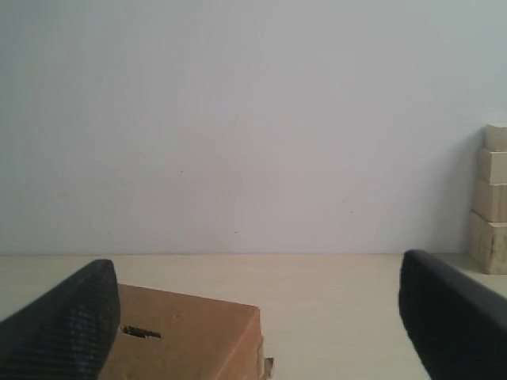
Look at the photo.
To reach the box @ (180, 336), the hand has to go left.
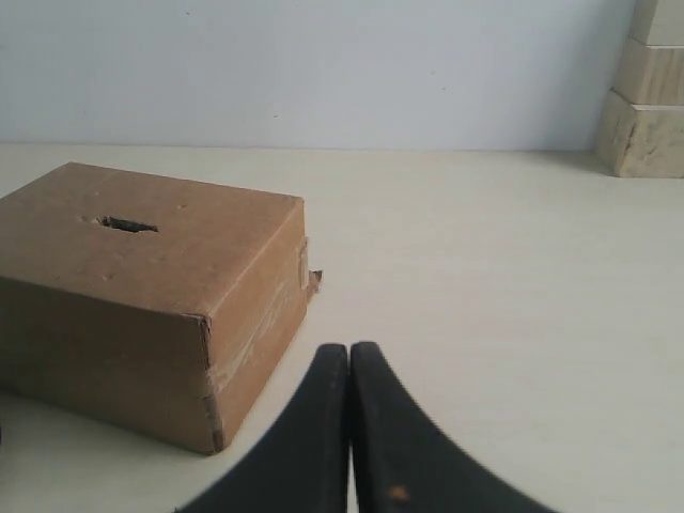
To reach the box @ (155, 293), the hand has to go left.
